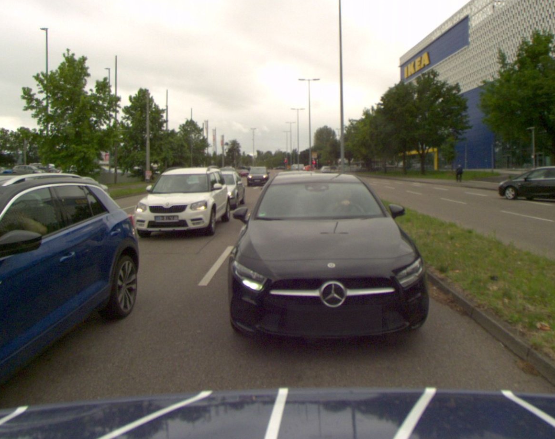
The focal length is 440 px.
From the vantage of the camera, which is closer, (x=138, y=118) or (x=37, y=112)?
(x=37, y=112)

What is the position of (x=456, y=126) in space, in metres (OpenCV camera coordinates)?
(25.24, -13.24, 59.97)

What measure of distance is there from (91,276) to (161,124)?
46986 millimetres

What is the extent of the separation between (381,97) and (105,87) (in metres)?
42.7

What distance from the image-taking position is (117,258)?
179 inches

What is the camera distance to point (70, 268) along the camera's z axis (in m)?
3.67

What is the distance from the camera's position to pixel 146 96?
47.3 metres

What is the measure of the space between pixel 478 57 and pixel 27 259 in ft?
289

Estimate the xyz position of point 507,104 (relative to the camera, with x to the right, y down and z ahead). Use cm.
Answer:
(2063, -1038, 3786)

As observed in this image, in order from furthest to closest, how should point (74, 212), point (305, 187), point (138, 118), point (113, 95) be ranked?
1. point (138, 118)
2. point (113, 95)
3. point (305, 187)
4. point (74, 212)

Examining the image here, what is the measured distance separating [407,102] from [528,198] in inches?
1740

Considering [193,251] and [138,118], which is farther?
[138,118]

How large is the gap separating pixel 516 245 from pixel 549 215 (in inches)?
302

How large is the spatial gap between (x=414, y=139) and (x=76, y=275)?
201 ft

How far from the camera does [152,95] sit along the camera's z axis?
48283mm

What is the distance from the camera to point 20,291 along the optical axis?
3003 millimetres

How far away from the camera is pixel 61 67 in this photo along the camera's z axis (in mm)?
30435

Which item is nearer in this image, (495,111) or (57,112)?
(57,112)

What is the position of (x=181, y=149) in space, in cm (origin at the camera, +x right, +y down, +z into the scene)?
(-1348, -988, 6045)

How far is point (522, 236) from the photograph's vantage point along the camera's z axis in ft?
32.6

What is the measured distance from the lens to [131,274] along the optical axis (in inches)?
197

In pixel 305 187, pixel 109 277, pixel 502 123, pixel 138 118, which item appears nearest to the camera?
pixel 109 277

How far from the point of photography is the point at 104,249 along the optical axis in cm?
433
